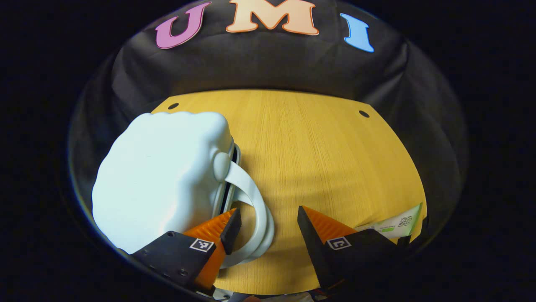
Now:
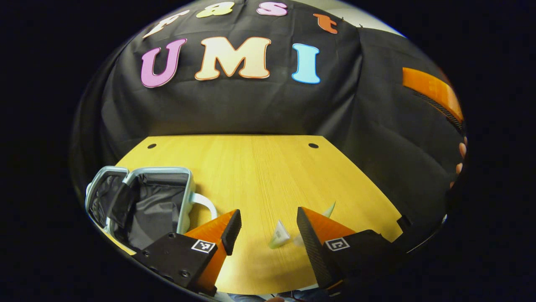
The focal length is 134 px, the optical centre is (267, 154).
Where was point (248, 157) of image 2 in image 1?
[298, 118]
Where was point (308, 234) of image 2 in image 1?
on the gripper
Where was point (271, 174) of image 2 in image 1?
[327, 142]
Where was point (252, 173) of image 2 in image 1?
[307, 139]
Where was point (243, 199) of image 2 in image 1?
[301, 174]
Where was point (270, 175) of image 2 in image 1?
[327, 143]
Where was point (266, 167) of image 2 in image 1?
[321, 132]
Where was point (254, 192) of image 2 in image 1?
[313, 164]
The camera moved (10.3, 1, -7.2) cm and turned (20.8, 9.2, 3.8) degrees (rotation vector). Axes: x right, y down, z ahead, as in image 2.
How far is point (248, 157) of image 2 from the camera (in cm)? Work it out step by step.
Same point in image 1: (298, 118)
Lens distortion: too large to triangulate
Depth by eye ≈ 51.8 cm
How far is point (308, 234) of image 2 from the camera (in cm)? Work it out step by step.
Same point in image 1: it moves with the camera, so can't triangulate
Depth by eye ≈ 9.0 cm
